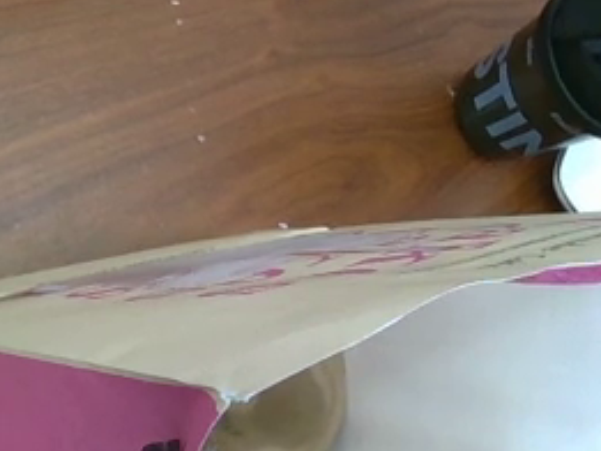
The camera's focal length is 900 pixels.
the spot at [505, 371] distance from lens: 31.8 centimeters
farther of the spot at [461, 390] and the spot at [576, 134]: the spot at [576, 134]
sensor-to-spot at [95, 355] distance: 15.6 centimeters
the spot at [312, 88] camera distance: 52.2 centimeters
